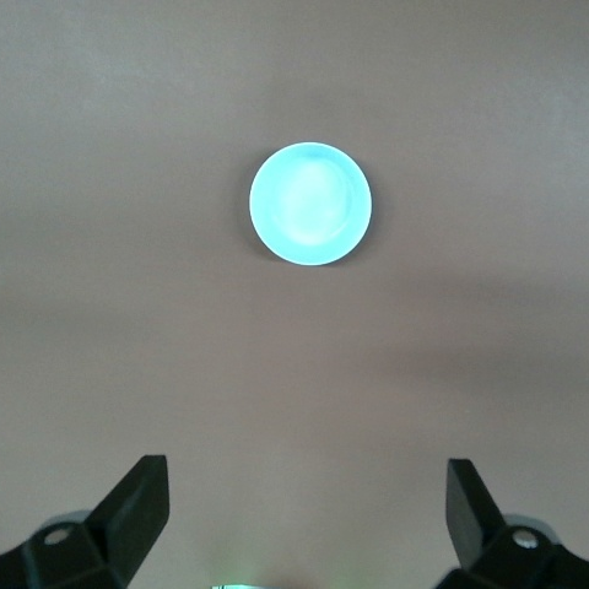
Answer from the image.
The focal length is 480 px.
**For the next grasp on the blue bowl @ (x=311, y=203), shift left or shift right?
(A) left (B) right**
(A)

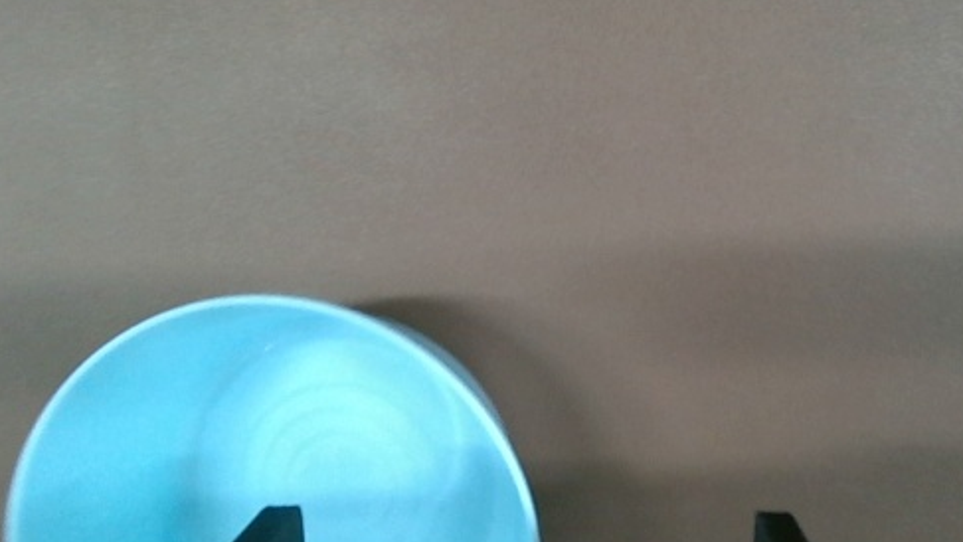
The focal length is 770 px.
**For the next grasp on the blue bowl @ (x=232, y=406), shift left or shift right?
(A) right (B) left**
(B)

